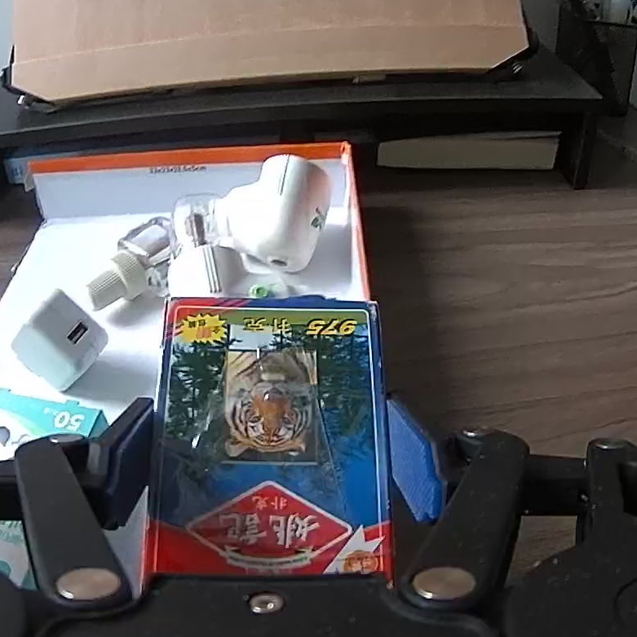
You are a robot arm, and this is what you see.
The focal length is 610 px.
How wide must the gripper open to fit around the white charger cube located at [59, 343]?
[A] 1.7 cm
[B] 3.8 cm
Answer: B
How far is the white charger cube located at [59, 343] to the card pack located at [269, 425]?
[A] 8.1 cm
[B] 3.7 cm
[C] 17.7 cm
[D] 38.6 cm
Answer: C
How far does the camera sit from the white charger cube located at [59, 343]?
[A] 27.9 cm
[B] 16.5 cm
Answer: A
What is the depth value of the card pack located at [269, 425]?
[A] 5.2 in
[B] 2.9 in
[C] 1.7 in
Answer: A
